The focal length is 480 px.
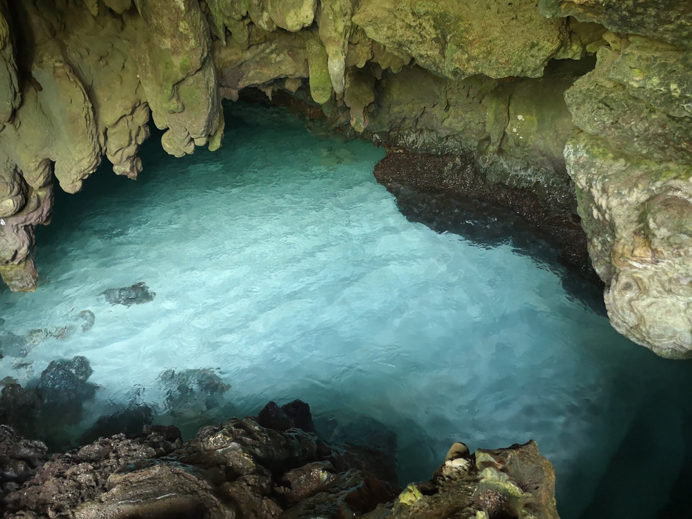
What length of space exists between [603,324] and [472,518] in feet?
16.1

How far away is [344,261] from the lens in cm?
765

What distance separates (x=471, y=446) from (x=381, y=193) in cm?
495

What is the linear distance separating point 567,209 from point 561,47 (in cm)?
317

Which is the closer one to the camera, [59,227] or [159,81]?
[159,81]

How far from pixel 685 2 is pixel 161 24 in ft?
16.9

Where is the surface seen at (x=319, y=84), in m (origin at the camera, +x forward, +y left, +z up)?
(7.30, 0.41, 2.68)

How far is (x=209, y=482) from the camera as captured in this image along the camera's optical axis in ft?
10.9

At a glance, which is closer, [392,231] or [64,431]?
[64,431]

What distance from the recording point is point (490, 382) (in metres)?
5.99

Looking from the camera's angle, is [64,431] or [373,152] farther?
[373,152]

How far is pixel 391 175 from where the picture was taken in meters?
9.20

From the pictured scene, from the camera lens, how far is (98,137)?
618cm

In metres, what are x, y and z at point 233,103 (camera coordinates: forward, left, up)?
(12.45, 2.94, 4.07)

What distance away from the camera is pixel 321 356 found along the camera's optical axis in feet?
21.0

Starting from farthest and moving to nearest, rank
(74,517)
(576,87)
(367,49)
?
1. (367,49)
2. (576,87)
3. (74,517)

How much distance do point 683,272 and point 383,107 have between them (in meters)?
6.94

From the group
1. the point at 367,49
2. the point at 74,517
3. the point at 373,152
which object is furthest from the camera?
the point at 373,152

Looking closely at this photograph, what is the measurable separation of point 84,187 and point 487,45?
759cm

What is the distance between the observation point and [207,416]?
230 inches

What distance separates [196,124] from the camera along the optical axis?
21.5 feet

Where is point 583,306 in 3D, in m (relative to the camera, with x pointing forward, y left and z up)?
(6.56, -3.26, -0.65)

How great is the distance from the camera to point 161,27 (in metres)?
5.61
